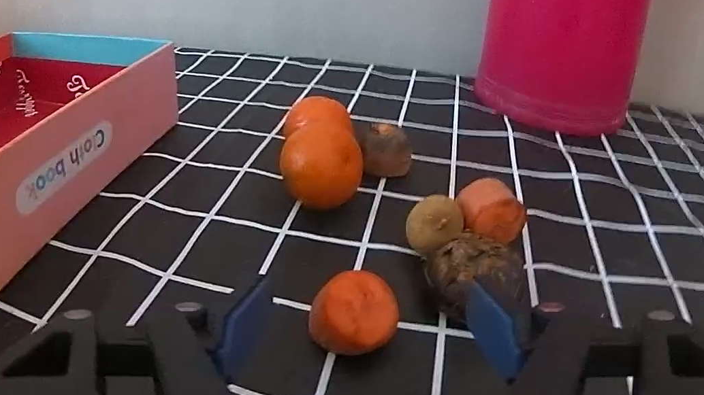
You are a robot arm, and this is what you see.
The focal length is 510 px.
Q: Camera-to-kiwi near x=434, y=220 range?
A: ~21.9 cm.
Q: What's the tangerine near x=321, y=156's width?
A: ~3.9 cm.
